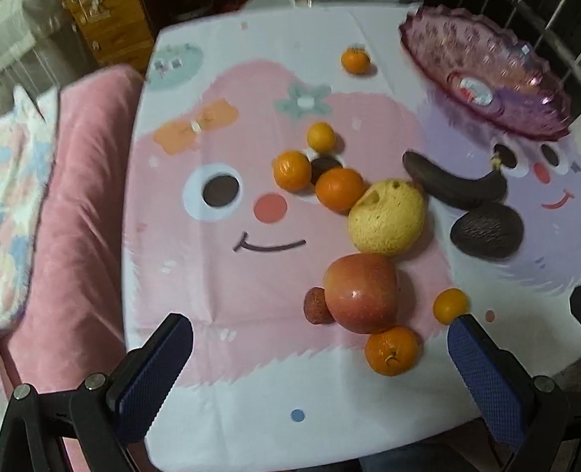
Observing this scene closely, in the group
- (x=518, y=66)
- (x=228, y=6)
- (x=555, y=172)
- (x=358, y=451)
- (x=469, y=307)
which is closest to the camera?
(x=358, y=451)

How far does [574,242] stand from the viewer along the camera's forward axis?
276mm

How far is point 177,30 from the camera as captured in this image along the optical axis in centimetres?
43.6

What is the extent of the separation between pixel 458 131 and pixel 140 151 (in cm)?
40.6

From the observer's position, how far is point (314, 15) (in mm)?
430

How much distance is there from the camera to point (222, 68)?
1.270 ft

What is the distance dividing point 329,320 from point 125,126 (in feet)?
2.056

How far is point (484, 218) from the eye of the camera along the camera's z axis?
0.825 ft

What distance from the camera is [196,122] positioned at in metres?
0.353

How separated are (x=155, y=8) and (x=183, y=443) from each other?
1.533 m

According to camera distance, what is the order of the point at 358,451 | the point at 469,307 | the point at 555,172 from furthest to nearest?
the point at 555,172 → the point at 469,307 → the point at 358,451

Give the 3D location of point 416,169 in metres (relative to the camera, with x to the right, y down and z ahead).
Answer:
(0.131, -0.069, 0.295)

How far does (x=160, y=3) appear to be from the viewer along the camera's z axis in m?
1.046

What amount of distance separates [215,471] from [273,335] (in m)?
0.156

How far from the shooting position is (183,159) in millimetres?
336

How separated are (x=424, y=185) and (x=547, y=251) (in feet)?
0.618

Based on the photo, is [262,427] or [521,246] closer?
[262,427]

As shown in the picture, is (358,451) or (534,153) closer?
(358,451)

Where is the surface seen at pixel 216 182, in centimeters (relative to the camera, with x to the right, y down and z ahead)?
(-8.1, -5.7, 32.2)

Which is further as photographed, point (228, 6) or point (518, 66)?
point (228, 6)

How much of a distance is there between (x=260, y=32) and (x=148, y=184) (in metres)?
0.304

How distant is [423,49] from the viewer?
349 millimetres

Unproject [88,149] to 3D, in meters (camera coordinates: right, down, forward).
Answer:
(-0.428, -0.176, 0.523)
